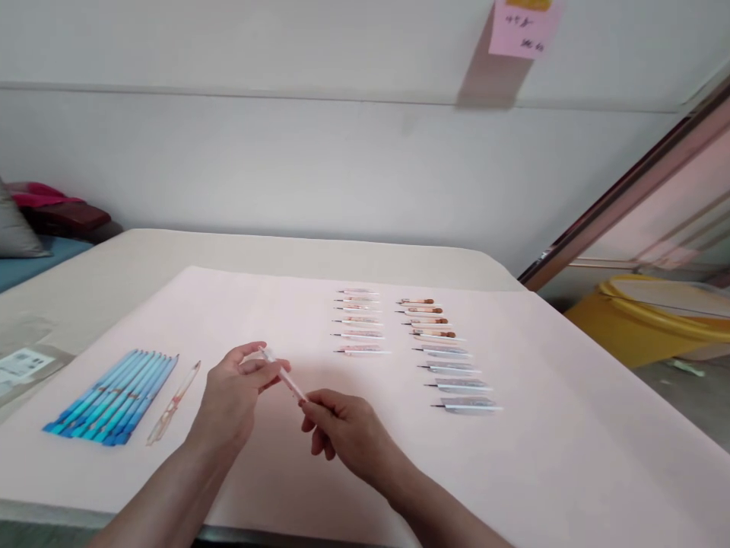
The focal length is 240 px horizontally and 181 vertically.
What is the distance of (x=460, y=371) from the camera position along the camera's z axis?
470mm

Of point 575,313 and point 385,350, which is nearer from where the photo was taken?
point 385,350

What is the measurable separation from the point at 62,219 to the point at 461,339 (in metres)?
1.15

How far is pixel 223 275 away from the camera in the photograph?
0.55 m

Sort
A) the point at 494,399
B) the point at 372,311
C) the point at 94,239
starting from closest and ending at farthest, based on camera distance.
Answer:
the point at 494,399
the point at 372,311
the point at 94,239

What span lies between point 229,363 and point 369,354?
26.4cm

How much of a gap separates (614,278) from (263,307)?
1.24 meters

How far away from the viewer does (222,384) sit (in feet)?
0.71

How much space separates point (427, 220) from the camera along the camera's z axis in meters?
0.88

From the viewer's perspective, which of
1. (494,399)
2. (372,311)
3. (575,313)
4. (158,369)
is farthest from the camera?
(575,313)

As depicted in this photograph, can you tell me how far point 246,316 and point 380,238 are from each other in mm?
581

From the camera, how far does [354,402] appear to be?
10.24 inches

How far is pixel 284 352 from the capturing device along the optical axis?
41.9 cm

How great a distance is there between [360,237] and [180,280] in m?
0.58

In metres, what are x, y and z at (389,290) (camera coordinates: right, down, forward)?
(0.056, 0.054, 0.642)

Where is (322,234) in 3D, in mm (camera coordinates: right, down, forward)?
(-151, -186, 829)

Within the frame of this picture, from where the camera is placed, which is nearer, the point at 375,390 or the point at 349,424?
the point at 349,424

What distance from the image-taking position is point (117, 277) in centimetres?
47.1

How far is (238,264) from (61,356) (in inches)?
16.19

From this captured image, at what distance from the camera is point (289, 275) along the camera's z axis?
61.0 centimetres

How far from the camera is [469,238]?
973mm

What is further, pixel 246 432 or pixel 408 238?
pixel 408 238

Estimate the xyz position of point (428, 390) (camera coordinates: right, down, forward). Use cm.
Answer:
(9.7, 25.2, 42.4)
